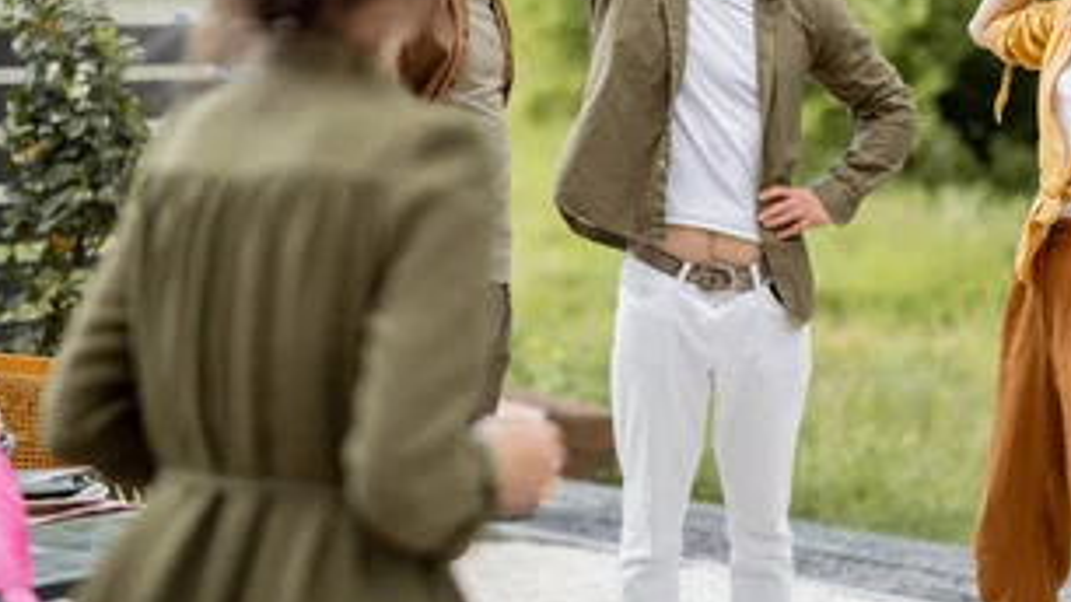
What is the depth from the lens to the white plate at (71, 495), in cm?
444.9
